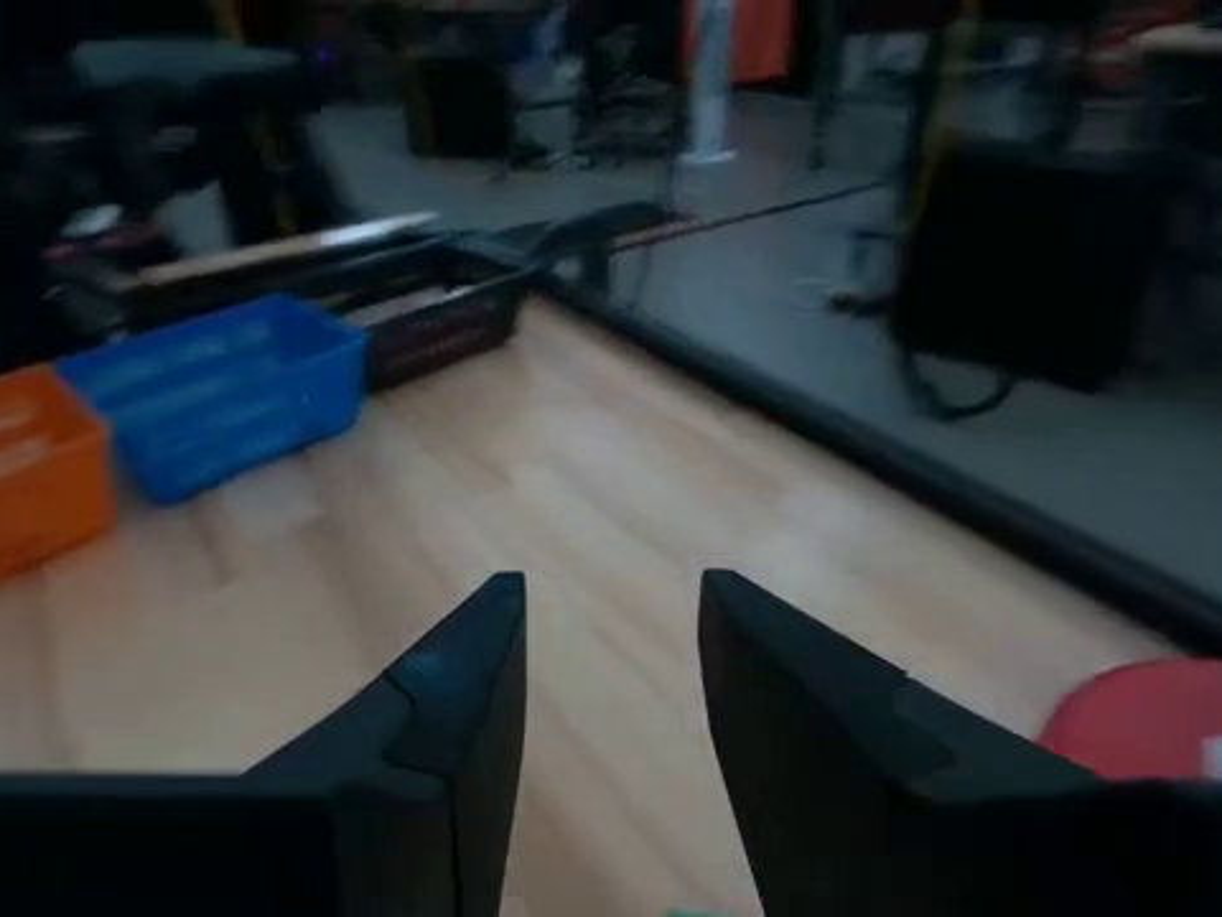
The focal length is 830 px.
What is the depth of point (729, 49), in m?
4.451
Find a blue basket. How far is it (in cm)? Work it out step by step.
Position in the image: (232, 406)
Edge pixels: (112, 433), (362, 354)
Apparent span = sqrt((362 - 112)**2 + (433 - 354)**2) = 262 px
Actual span ~ 13.6 cm
Depth = focal length * actual span / apparent span = 830 * 13.6 / 262 = 43.1 cm
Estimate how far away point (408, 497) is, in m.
0.439
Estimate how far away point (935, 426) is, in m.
2.081
